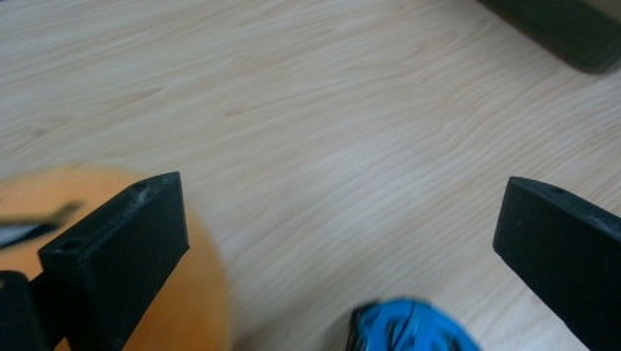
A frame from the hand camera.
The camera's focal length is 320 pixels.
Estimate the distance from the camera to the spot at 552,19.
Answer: 0.327 m.
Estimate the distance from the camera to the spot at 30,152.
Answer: 0.226 m.
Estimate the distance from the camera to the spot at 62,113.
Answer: 0.247 m.
